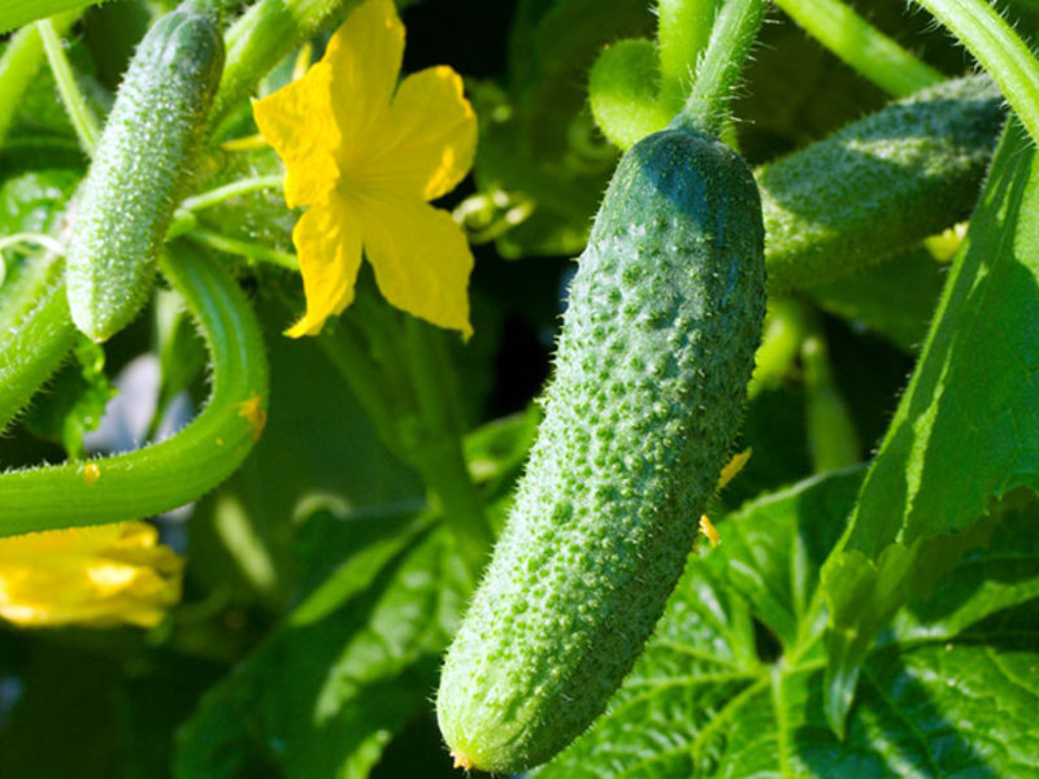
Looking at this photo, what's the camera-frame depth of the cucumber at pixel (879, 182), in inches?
Estimated at 15.5in.
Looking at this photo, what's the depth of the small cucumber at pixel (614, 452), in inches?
Estimated at 12.6in.
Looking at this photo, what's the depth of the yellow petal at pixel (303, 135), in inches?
Estimated at 14.9in.
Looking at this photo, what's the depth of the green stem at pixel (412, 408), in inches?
Estimated at 19.6in.
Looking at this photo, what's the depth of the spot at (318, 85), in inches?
Estimated at 14.8in.
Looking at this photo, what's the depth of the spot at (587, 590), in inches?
Estimated at 12.5in.
